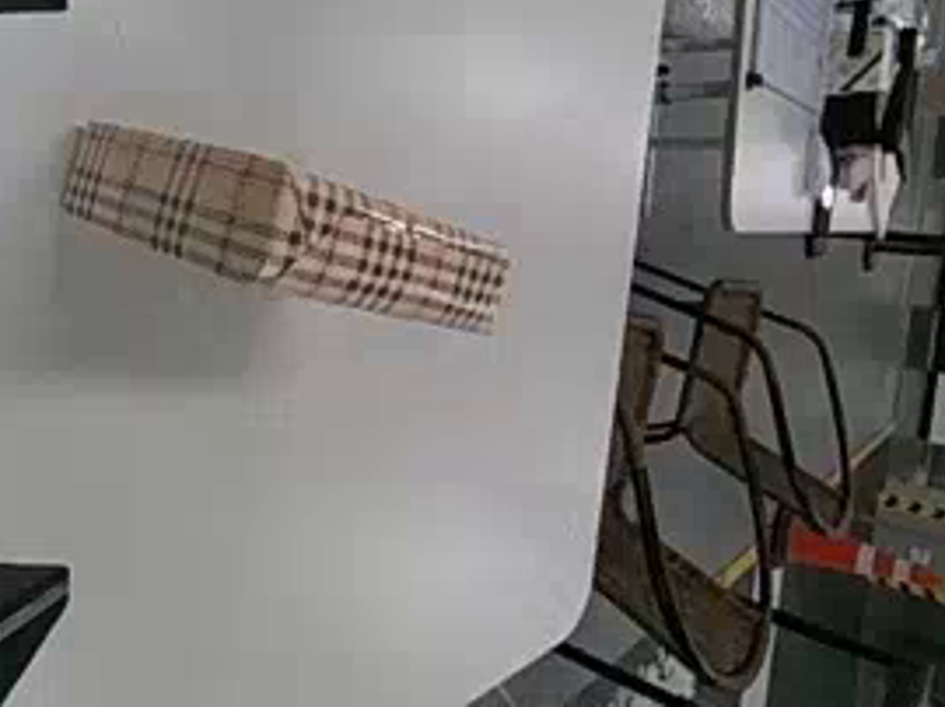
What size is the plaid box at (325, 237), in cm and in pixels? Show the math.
Physical size ≈ 14.0 cm
Edge pixels: (67, 173), (502, 281)
Size in the image = √((502 − 67)² + (281 − 173)²) = 448 px
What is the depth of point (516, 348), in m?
0.461
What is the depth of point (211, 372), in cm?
29.4
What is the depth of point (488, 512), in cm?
46.1
